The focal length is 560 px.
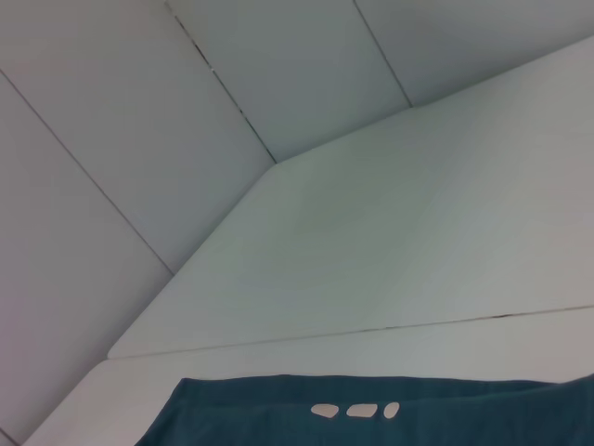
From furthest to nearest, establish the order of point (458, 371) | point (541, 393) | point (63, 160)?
point (63, 160) → point (458, 371) → point (541, 393)

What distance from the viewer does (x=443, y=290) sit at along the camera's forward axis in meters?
0.54

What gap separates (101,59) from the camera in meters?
1.07

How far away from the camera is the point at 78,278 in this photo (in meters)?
0.99

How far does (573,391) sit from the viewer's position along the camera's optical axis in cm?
36.4

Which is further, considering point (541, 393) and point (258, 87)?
point (258, 87)

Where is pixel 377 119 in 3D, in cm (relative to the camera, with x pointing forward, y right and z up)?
(112.0, 14.9, 21.1)

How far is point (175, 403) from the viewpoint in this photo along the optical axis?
640 mm

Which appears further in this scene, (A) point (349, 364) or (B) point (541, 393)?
(A) point (349, 364)

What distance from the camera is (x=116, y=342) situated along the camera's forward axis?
1.02 m

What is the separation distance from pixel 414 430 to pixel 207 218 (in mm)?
843

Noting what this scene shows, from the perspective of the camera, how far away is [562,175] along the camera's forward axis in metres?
0.58

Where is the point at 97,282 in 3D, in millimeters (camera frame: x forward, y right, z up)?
(1012, -365, -101)

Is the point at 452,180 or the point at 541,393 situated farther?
the point at 452,180

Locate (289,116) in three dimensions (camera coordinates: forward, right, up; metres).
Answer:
(1.223, -0.028, 0.237)

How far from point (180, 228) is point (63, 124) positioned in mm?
291

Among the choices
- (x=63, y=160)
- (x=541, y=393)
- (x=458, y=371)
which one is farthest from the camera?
(x=63, y=160)

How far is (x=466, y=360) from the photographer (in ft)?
1.47

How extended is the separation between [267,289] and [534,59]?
1.836 ft

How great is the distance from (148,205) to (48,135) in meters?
0.22

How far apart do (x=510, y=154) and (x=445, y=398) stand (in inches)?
14.54

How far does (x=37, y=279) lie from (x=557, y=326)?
0.82 meters

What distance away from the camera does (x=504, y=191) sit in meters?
0.63
